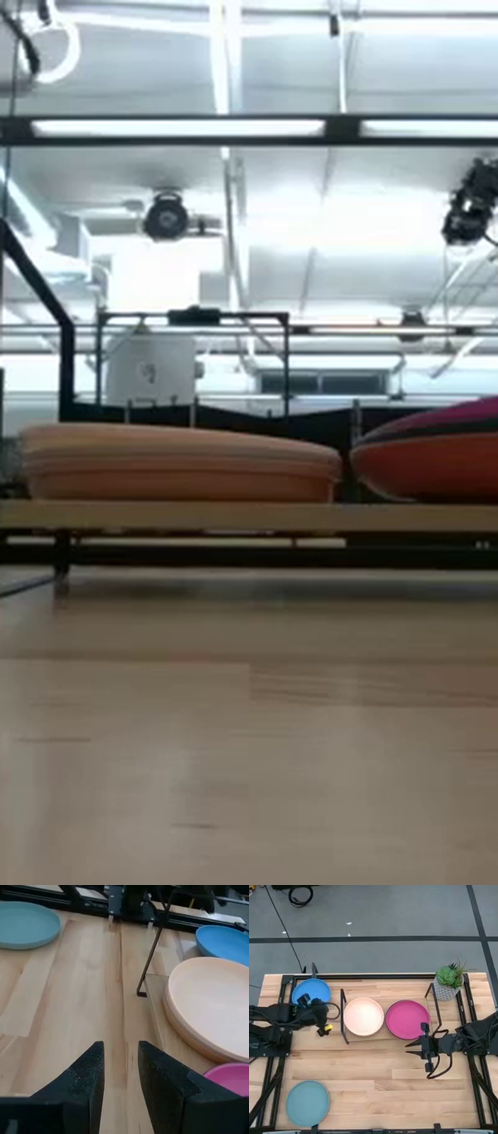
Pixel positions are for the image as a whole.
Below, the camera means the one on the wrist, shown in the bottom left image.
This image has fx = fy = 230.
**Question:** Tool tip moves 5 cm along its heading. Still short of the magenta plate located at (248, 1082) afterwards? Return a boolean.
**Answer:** True

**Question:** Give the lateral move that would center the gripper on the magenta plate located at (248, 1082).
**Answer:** 14.7 cm right

